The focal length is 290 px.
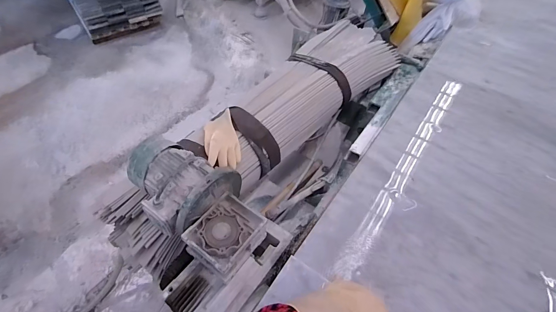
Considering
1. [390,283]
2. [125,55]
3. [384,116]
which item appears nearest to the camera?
[390,283]

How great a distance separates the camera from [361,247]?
2.175ft

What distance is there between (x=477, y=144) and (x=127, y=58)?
239.6cm

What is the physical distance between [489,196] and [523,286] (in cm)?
23.3

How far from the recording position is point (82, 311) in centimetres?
115.3

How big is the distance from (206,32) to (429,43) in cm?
180.4

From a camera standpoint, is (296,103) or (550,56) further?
(550,56)

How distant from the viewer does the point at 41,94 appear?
6.288 feet

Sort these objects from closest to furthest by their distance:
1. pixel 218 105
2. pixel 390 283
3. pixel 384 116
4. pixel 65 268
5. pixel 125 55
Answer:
pixel 390 283 < pixel 384 116 < pixel 65 268 < pixel 218 105 < pixel 125 55

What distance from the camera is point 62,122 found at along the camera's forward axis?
70.47 inches

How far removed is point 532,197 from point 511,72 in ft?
1.856

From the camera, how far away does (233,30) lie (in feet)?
8.243

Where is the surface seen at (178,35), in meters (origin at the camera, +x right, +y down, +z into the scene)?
(-0.860, -1.036, 2.480)

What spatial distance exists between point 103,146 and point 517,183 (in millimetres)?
1977

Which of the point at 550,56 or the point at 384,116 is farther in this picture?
the point at 550,56

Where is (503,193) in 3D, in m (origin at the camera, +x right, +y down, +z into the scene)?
(0.597, 0.101, 0.802)

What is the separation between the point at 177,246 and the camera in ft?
2.723

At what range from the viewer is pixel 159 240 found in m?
0.807

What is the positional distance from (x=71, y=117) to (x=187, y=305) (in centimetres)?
176.0

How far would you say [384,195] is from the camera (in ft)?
2.460

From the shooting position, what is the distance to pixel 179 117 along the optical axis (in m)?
1.971

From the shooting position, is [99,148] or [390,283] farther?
[99,148]

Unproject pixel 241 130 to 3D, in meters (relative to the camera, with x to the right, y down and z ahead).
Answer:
(-0.121, -0.082, 0.954)
